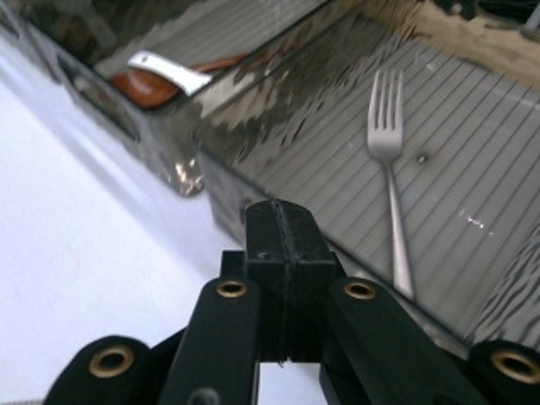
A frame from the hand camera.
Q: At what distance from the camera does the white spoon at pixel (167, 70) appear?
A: 278 millimetres
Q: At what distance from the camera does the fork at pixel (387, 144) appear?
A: 261 millimetres
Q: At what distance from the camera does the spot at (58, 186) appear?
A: 244 millimetres
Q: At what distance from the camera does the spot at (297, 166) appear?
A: 253 millimetres
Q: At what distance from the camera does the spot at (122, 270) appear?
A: 211 millimetres
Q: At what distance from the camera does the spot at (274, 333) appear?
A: 75 millimetres
